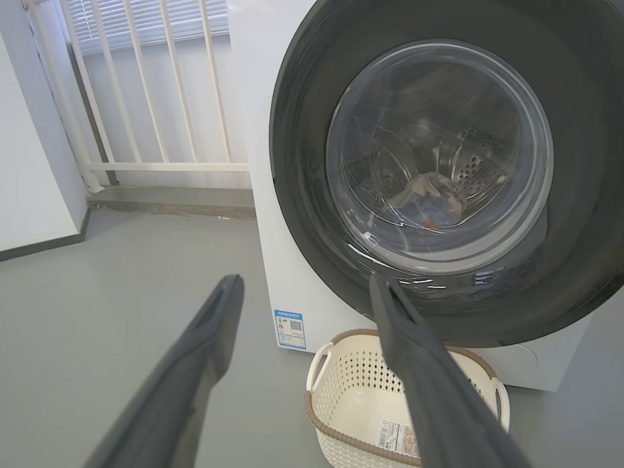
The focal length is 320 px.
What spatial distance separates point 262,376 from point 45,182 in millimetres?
1280

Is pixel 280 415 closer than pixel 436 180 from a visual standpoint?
No

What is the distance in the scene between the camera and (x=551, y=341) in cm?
52.2

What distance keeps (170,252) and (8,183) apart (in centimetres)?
72.3

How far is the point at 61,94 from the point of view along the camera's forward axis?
1558mm

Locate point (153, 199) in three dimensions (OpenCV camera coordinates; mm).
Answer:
(-811, -178, 1619)

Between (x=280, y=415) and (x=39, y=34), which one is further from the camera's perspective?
(x=39, y=34)

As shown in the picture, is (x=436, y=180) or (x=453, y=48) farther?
(x=436, y=180)

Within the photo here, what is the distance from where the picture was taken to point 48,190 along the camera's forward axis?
1303 mm

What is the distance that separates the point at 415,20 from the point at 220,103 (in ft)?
3.893

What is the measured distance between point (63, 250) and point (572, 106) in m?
1.697

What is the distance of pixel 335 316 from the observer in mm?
629

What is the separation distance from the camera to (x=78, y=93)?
160.0 cm

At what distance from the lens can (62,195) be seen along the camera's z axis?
134.8 cm

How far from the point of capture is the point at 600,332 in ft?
2.337

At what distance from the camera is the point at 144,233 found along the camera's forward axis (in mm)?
1426

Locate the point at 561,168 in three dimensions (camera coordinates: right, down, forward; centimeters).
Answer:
(30.4, -8.0, 37.5)

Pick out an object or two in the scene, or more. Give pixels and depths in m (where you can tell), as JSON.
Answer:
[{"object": "blue label sticker", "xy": [290, 329], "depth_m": 0.686}, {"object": "basket", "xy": [348, 383], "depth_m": 0.617}, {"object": "door", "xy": [615, 162], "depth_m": 0.338}, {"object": "clothes", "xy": [429, 205]}]
